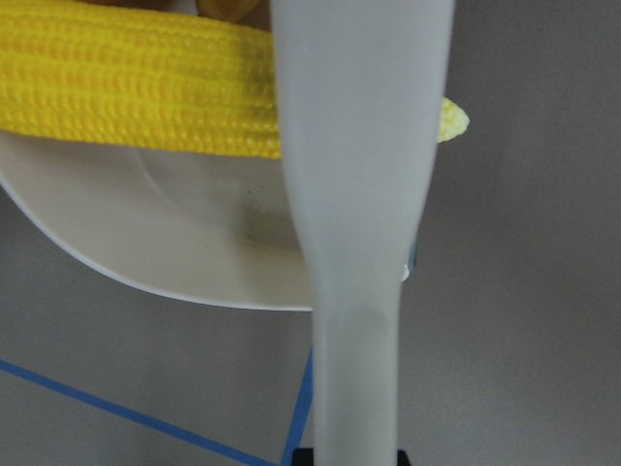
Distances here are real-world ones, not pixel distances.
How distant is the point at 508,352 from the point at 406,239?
6.75 inches

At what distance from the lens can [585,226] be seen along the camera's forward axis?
0.763ft

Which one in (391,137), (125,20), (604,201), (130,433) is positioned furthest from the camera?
(130,433)

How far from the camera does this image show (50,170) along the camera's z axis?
20.2cm

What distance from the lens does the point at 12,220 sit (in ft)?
1.051

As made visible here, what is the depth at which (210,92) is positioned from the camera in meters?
0.152

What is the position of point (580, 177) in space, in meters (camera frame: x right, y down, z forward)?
(0.136, -0.027, 0.226)

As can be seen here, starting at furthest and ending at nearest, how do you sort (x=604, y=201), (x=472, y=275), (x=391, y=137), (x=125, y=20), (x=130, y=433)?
(x=130, y=433) → (x=472, y=275) → (x=604, y=201) → (x=125, y=20) → (x=391, y=137)

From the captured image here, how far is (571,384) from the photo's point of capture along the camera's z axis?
26.1 centimetres

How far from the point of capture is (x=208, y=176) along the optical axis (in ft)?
0.818

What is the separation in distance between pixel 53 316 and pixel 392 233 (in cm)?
31.1

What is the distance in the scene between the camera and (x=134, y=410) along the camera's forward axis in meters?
0.351

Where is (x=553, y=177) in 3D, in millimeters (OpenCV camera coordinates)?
(124, -28, 229)

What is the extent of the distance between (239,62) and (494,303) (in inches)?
7.61

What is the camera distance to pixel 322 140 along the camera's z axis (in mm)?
123

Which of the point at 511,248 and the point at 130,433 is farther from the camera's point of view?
the point at 130,433

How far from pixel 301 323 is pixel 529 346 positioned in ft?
0.448

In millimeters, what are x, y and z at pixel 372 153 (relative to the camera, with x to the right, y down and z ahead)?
(17, -21, 123)

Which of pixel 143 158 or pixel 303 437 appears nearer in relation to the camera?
pixel 143 158

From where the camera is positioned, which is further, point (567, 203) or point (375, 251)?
point (567, 203)

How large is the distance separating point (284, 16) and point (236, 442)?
309 millimetres

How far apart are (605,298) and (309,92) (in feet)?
0.699

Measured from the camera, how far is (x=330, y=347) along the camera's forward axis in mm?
135
